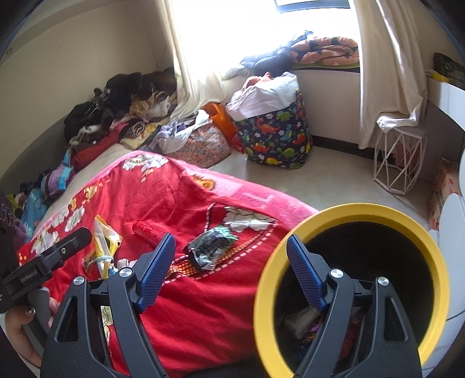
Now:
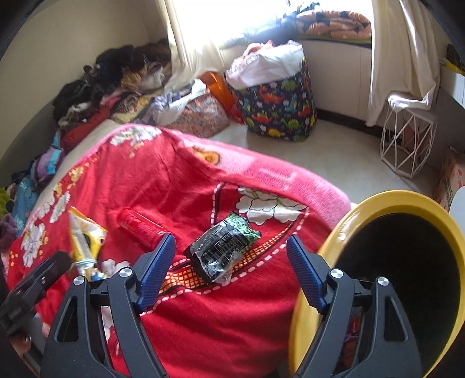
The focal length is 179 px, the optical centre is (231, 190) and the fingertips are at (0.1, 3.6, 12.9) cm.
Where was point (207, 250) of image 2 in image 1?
[199, 247]
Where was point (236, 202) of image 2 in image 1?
[223, 217]
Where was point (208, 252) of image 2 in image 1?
[200, 249]
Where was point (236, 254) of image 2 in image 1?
[219, 250]
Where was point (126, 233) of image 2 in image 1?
[140, 238]
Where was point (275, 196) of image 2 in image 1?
[251, 212]
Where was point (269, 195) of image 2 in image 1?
[247, 211]
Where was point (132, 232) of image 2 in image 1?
[145, 237]
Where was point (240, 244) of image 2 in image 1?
[223, 244]
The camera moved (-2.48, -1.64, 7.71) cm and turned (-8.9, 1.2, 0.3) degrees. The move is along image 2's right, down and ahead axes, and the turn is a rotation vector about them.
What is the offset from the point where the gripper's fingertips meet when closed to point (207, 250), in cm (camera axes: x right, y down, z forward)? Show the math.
Same point in image 1: (199, 247)
Lens distortion: small
With the camera's turn undone = (199, 247) rotated by (8.9, -1.2, -0.3) degrees = (197, 218)
Shift in y = 218 - 250 = -32 px
Pixels from centre = 218 - 190 = 28 px
Depth = (focal length × move down - pixels from centre × move ahead) / shift = (179 × (-1.64) - 28 × 7.71) / (-32) = (-293.56 - 215.88) / (-32) = -509.44 / (-32) = 15.9 cm
Right of the camera ≈ -2.3 cm
Down from the camera ≈ 5.6 cm
Offset = (right, down, depth) - fingertips = (-2.3, 5.6, 15.9) - (0.1, 3.6, 12.9) = (-2.4, 2.0, 3.0) cm
Between the fingers? no
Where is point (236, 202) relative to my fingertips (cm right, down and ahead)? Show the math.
Same point in image 1: (223, 217)
Lens distortion: small
With the camera's turn undone = (223, 217) rotated by (8.9, -1.2, -0.3) degrees = (219, 189)
Shift in x = 219 - 236 = -17 px
Pixels from centre = 219 - 231 = -12 px
Depth = (focal length × move right - pixels from centre × move ahead) / shift = (179 × (-2.48) - (-12) × 7.71) / (-17) = (-443.92 - (-92.52)) / (-17) = -351.4 / (-17) = 20.7 cm
Right of the camera = (x - centre x) × depth / focal length = (236 - 231) × 20.7 / 179 = 0.6 cm
Down from the camera = (y - centre y) × depth / focal length = (202 - 190) × 20.7 / 179 = 1.4 cm
Offset = (right, down, depth) - fingertips = (0.6, 1.4, 20.7) - (0.1, 3.6, 12.9) = (0.5, -2.2, 7.8) cm
Between the fingers? no
